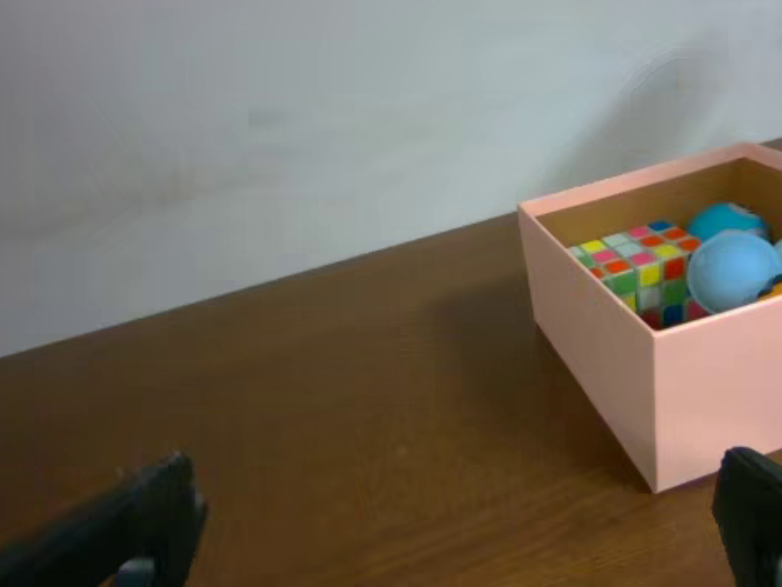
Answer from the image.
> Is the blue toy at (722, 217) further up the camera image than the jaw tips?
yes
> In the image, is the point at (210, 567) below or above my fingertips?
below
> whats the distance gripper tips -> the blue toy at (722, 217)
36.0 centimeters
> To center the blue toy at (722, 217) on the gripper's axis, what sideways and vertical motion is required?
right 18.8 centimeters, down 5.4 centimeters
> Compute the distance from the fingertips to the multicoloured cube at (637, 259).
31.1 centimeters
